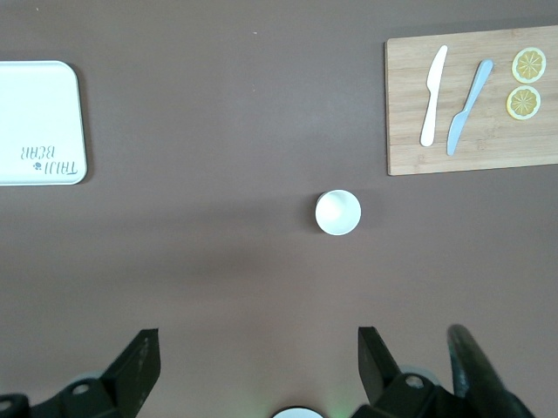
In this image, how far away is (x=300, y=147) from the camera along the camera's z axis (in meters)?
0.62

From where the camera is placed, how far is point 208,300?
67.2 centimetres

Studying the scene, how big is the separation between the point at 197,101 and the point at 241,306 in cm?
40.1

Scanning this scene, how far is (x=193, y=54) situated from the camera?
1.961ft

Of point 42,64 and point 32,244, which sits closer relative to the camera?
point 42,64

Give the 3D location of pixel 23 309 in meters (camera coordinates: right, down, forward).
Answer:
(-0.522, 0.201, 0.677)

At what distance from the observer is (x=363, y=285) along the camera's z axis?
667 mm

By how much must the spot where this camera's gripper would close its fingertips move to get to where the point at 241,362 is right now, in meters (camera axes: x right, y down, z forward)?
(-0.072, 0.256, 0.531)

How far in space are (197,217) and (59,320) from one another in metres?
0.36

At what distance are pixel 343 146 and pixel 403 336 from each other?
40.3 centimetres

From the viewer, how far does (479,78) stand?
0.59m

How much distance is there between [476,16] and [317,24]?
279mm

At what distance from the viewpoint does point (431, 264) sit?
2.162ft

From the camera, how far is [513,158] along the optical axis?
616 millimetres

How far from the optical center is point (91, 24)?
1.935 feet

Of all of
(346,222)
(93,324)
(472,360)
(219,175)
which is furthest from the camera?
(93,324)

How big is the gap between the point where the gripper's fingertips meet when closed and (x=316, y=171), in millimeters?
492

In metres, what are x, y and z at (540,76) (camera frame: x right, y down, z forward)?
(0.460, -0.238, 0.592)

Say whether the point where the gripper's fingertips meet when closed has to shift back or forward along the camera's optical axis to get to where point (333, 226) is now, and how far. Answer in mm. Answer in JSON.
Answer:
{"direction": "forward", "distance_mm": 416}

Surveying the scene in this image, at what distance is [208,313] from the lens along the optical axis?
26.65 inches

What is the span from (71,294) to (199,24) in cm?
57.4

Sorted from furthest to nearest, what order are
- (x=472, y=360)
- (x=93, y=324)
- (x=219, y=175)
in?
1. (x=93, y=324)
2. (x=219, y=175)
3. (x=472, y=360)

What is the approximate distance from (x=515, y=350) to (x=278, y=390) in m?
0.50

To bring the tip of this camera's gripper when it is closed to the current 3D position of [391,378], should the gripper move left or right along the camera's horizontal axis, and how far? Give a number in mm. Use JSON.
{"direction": "right", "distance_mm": 48}

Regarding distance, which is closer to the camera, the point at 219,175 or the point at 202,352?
the point at 219,175

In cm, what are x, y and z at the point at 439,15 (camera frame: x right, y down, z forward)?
(27.9, -34.3, 58.6)

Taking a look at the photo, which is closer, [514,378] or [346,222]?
[346,222]
